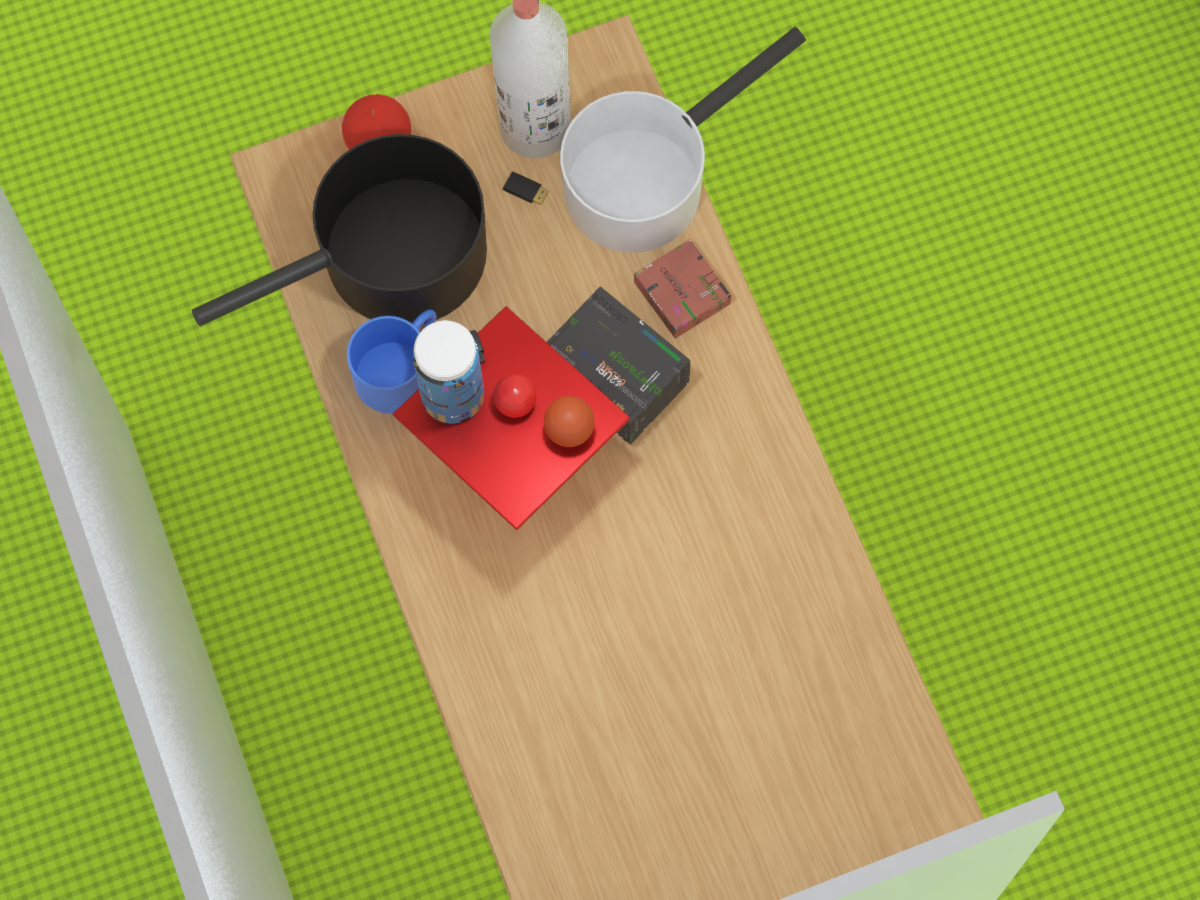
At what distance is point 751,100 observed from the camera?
408.0 cm

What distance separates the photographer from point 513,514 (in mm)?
2944

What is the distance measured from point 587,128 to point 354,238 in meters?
0.310

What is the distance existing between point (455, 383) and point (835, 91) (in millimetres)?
1411

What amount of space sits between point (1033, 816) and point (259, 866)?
106.1 cm

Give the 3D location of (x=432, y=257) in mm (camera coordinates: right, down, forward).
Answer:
(-201, -231, 3182)

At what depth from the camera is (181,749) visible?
2.720 metres

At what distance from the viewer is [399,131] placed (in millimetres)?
3173

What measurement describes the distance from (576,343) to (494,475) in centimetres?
20.7

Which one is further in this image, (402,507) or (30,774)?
(30,774)

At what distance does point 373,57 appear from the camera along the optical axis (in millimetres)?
4112

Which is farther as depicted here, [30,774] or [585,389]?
[30,774]

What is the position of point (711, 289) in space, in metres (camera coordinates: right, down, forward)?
(0.132, -0.190, 3.137)

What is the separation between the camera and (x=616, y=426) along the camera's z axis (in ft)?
9.766

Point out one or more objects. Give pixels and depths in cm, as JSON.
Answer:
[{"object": "jar", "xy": [448, 372], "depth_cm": 284.5}, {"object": "bottle", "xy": [531, 77], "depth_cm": 302.9}]

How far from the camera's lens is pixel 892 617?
303.1 centimetres

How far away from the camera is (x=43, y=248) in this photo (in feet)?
13.159
